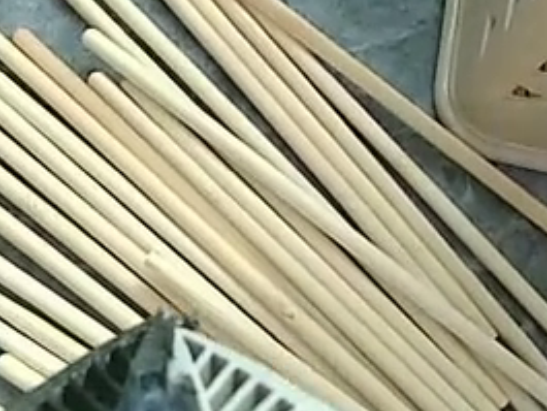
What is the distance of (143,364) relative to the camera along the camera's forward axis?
0.123m

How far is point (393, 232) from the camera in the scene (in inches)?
10.29

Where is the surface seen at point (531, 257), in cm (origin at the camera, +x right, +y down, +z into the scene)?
(7.3, 1.5, 27.0)

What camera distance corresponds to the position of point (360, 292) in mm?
254

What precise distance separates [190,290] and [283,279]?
1.10 inches

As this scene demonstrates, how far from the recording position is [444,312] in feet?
0.827

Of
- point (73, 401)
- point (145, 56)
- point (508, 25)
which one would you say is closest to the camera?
point (73, 401)

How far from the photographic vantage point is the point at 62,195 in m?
0.246

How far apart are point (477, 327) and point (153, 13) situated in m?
0.128

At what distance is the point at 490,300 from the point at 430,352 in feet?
0.077

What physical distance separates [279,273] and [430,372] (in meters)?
0.048

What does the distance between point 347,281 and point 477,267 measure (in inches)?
1.55

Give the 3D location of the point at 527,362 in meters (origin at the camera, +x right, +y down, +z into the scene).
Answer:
(0.069, 0.043, 0.258)

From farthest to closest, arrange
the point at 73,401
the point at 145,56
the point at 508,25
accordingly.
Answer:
the point at 145,56, the point at 508,25, the point at 73,401

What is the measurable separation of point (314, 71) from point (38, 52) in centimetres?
7.9

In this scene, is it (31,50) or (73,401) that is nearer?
(73,401)

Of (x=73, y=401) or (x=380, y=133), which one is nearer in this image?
(x=73, y=401)

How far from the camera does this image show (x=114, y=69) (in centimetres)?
26.3

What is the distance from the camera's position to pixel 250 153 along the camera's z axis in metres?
0.255

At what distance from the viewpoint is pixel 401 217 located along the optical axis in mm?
263

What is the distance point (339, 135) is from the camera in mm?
268

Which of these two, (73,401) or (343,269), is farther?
(343,269)

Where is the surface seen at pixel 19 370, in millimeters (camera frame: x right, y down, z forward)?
(-64, 41, 231)
